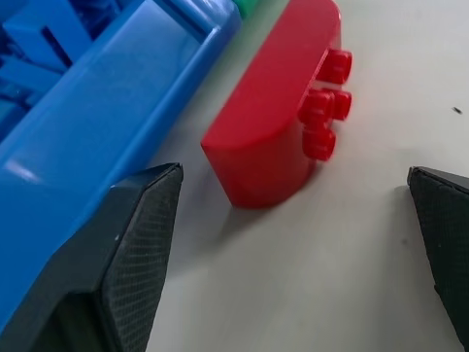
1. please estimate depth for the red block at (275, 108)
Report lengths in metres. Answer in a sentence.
The camera sees the red block at (275, 108) at a depth of 0.09 metres.
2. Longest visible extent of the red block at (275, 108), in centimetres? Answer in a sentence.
The estimated length of the red block at (275, 108) is 6 centimetres.
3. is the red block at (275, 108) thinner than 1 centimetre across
No.
